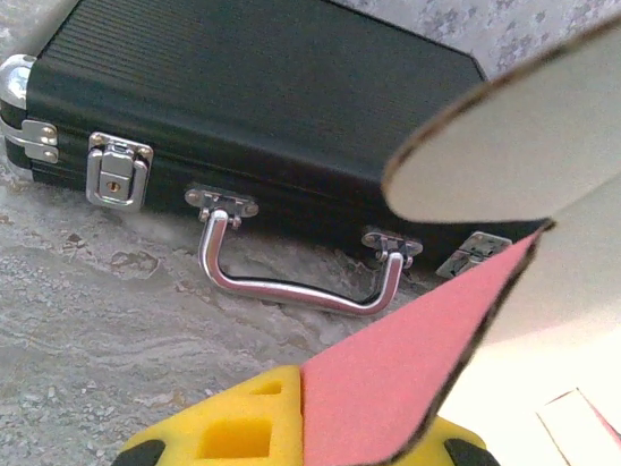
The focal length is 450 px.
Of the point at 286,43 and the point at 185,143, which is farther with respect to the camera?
the point at 286,43

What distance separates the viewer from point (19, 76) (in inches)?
6.67

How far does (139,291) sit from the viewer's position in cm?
20.2

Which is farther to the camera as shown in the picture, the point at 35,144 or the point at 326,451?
the point at 35,144

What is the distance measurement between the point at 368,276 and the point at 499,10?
1.319 ft

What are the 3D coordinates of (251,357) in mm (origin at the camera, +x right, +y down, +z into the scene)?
(-27, 57, 203)

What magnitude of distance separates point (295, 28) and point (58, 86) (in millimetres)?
159

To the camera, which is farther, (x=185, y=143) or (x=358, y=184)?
(x=358, y=184)

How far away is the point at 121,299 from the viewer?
0.196 metres

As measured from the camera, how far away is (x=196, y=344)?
0.646ft

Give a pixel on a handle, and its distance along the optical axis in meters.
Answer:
(302, 289), 0.224 meters

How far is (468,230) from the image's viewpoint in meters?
0.240

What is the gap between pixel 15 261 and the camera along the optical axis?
0.616 feet

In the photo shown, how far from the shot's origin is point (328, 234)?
0.788 feet

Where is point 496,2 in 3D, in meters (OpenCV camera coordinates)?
(0.205, -0.254, 0.490)

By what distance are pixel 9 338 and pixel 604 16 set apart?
26.19 inches

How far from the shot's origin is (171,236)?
0.227 m

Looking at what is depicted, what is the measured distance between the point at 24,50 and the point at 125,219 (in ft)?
0.282
